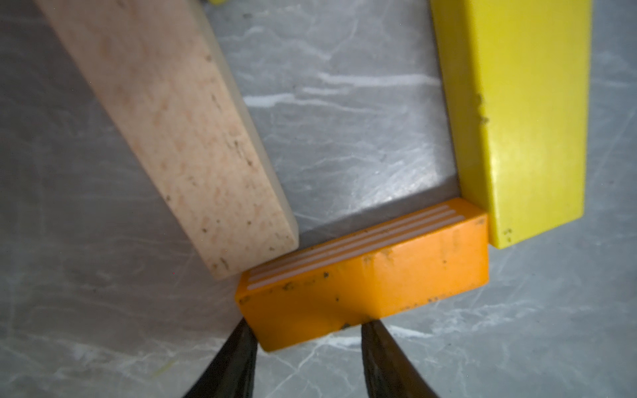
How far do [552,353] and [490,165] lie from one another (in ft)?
0.409

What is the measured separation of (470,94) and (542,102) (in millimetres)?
19

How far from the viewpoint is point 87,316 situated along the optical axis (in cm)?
8.9

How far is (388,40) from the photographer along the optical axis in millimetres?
65

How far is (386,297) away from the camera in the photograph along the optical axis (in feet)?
0.257

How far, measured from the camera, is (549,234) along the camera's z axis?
0.092 meters

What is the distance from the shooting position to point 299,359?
0.346ft

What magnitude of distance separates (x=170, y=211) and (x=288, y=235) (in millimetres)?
44

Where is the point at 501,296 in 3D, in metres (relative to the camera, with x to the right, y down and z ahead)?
(0.087, 0.043, 0.101)

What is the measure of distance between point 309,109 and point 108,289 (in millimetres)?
99

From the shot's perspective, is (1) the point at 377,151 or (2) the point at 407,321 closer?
(1) the point at 377,151

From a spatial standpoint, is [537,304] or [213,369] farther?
[537,304]

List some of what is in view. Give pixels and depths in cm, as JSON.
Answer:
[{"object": "tan bar", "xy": [179, 137], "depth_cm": 5.7}, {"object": "short orange block", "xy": [362, 275], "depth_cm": 7.5}, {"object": "yellow bar", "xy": [517, 121], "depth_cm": 6.3}]

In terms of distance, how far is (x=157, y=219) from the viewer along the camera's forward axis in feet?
0.256

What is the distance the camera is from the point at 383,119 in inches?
2.83

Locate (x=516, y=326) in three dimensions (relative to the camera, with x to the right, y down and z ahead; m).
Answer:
(0.101, 0.060, 0.109)

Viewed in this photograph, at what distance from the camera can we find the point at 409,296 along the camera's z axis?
7.9cm
